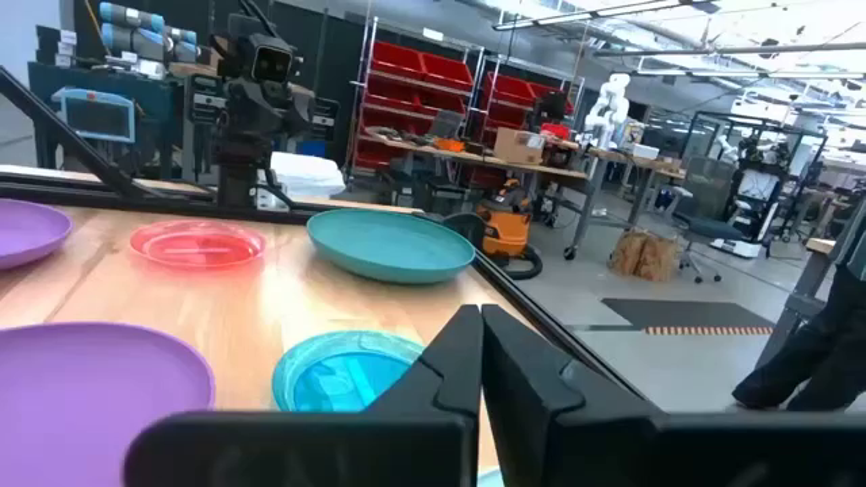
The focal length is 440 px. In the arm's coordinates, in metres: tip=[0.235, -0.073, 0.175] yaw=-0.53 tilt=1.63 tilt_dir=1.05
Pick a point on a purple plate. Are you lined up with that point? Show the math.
Purple plate: at (98, 378)
Spot straight below the gripper: below the image
Gap right in the image ~ -0.226 m
Gap up in the image ~ 0.176 m
Image right, in the arm's axes = (cos(yaw), sin(yaw)) = (cos(-0.53), sin(-0.53)) = (0.863, -0.506)
Image up, in the arm's axes = (-sin(yaw), cos(yaw)) = (0.506, 0.863)
Move = gap right * image right + gap up * image up = -0.226 * (0.863, -0.506) + 0.176 * (0.506, 0.863) = (-0.106, 0.266) m
New position = tip + move = (0.235, -0.073) + (-0.106, 0.266) = (0.129, 0.193) m
Distance to move = sqrt((-0.106)**2 + 0.266**2) = 0.286 m
Lined up (within 0.02 m)? 0.286 >= 0.02, so no
